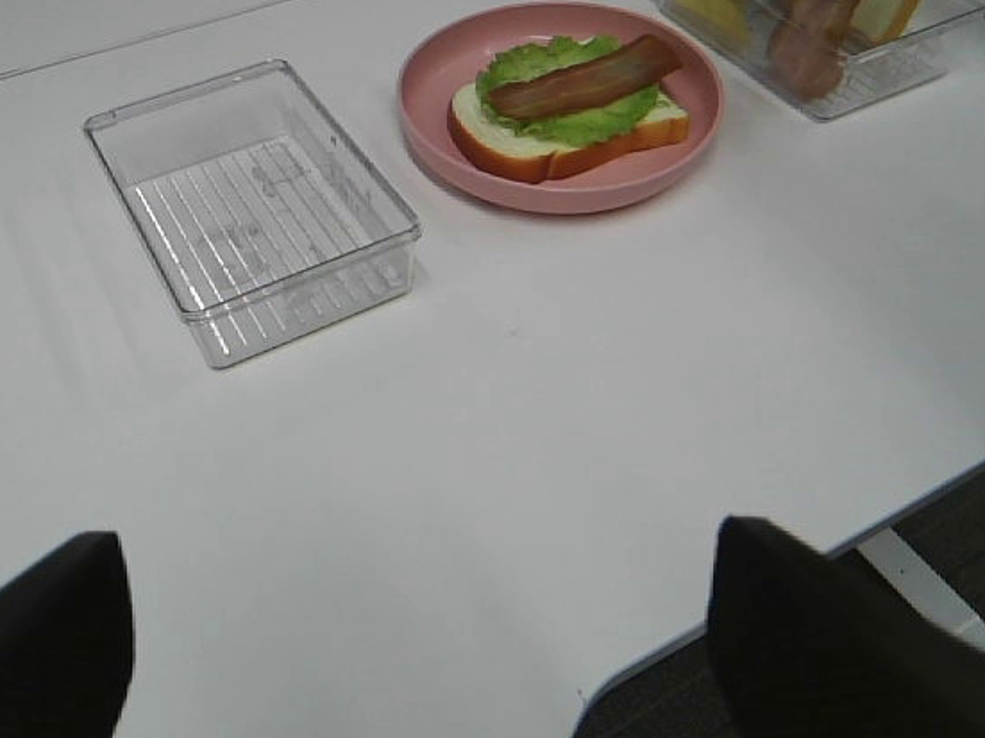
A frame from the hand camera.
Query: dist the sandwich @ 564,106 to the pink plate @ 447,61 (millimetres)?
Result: 114 millimetres.
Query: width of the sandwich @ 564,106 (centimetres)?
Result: 13.5 centimetres.
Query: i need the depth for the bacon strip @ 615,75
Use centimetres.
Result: 56.1 centimetres.
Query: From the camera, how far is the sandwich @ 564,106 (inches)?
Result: 21.8 inches.
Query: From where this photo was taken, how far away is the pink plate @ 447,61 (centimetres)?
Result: 62.6 centimetres.
